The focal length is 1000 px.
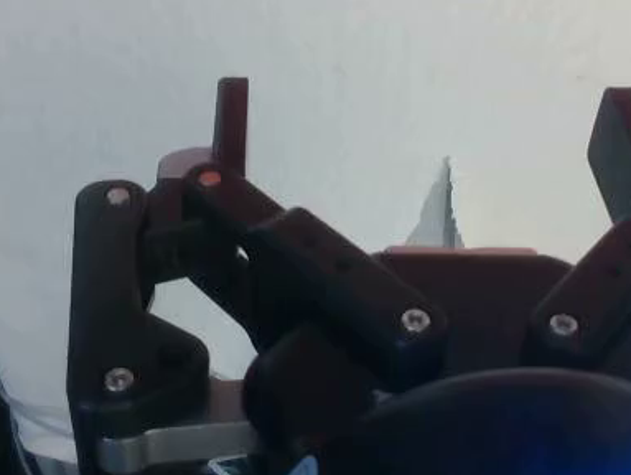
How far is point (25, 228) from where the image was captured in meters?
0.740

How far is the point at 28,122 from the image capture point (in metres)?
0.669

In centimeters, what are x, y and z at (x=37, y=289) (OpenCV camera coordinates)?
(-21.9, 4.1, 78.8)

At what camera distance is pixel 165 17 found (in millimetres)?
610

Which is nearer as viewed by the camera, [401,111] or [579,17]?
[579,17]

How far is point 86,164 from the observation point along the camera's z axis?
694 millimetres

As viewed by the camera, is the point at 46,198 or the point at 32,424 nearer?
the point at 46,198

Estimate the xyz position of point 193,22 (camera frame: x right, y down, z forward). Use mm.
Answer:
(-75, -132, 613)

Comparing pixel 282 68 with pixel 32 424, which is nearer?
pixel 282 68

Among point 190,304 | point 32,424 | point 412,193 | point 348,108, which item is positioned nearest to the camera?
point 348,108

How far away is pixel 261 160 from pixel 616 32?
0.245 m

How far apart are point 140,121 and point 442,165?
208 mm

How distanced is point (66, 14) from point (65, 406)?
41.6cm

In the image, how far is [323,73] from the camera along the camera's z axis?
2.101ft

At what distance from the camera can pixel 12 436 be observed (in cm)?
113.8

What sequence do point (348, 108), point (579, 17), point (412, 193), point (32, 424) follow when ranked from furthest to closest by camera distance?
point (32, 424) > point (412, 193) > point (348, 108) > point (579, 17)

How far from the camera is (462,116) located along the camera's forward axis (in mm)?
666

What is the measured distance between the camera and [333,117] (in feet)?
2.187

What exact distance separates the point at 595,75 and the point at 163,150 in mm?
289

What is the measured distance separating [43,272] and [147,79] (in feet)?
0.689

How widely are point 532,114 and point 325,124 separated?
0.137 metres

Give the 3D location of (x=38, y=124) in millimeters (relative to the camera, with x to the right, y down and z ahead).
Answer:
(-185, -75, 669)

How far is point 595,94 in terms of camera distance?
0.653 metres
